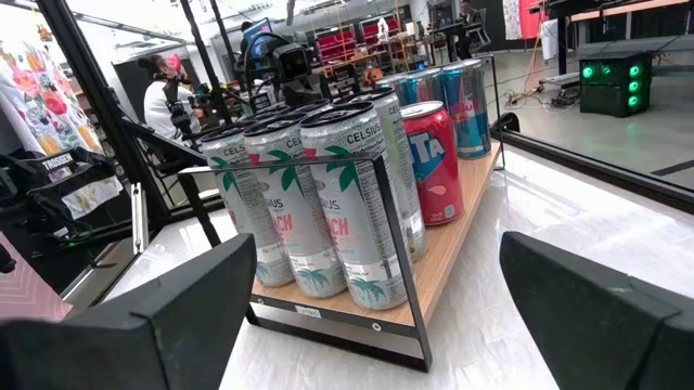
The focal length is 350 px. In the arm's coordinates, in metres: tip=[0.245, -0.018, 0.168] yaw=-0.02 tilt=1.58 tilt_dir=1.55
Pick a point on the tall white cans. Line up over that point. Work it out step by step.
Tall white cans: pixel (347, 206)
Going straight down, the gripper lands: below the picture
Error right in the picture ≈ -0.021 m
Error up in the picture ≈ 0.129 m
Picture right, in the arm's axes = (cos(yaw), sin(yaw)) = (cos(-0.02), sin(-0.02)) = (1.000, -0.020)
Picture up, in the arm's axes = (-sin(yaw), cos(yaw)) = (0.020, 1.000)
Move = error right × picture right + error up × picture up = -0.021 × (1.000, -0.020) + 0.129 × (0.020, 1.000) = (-0.018, 0.129) m
Goal = tip + move = (0.245, -0.018) + (-0.018, 0.129) = (0.227, 0.111) m
Length of the move = √((-0.018)² + 0.129²) = 0.130 m
Lined up already (within 0.02 m)? 0.130 ≥ 0.02, so no
